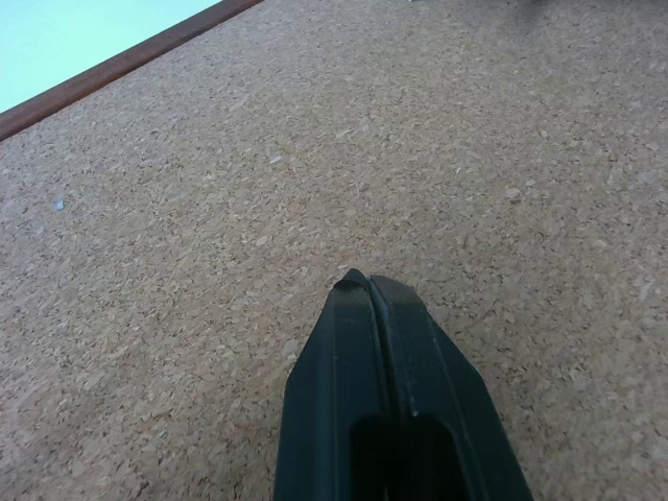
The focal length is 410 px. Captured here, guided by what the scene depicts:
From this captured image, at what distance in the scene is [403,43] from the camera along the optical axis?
0.177 m

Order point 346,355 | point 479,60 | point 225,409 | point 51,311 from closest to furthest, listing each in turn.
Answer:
point 346,355 < point 225,409 < point 51,311 < point 479,60

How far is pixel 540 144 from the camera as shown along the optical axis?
130 mm

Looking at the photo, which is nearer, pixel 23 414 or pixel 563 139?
pixel 23 414

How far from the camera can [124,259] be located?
0.123 m

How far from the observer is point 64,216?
138 millimetres

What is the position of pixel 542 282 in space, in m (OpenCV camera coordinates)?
(0.052, 0.006, 0.102)

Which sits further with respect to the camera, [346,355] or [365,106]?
[365,106]

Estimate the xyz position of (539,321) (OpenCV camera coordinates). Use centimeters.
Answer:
(4.8, 1.5, 9.6)

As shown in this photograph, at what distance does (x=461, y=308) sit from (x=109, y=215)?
0.375 feet

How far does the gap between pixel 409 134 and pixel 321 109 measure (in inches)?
1.44

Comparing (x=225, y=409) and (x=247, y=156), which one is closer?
(x=225, y=409)

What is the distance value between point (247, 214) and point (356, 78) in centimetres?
7.8

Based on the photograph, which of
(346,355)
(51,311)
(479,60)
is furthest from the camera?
(479,60)

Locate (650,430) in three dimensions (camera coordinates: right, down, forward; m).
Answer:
(0.063, 0.034, 0.080)

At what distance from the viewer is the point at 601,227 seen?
10.9 cm

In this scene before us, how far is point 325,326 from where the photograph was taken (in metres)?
0.080

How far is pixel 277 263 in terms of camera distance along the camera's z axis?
0.377 feet

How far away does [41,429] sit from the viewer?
0.095m

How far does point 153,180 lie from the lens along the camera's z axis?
14.3 cm

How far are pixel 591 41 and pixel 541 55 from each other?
0.022m

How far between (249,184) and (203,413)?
0.073m
